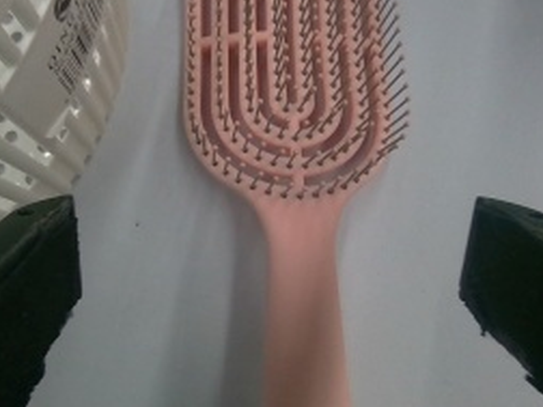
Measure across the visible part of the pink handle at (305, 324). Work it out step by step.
Actual span ≈ 2.2 cm
Endpoints: (267, 326), (342, 324)
Span in the image = sqrt((342 - 267)^2 + (326 - 324)^2) = 75 px
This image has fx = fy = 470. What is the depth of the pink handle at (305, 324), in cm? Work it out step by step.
Distance = focal length * actual span / span in the image = 470 * 2.2 / 75 = 13.8 cm
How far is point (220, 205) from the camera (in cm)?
16.5
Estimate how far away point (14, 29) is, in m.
0.088
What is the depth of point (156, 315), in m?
0.158
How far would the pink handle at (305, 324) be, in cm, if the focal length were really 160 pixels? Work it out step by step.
Distance = focal length * actual span / span in the image = 160 * 2.2 / 75 = 4.7 cm
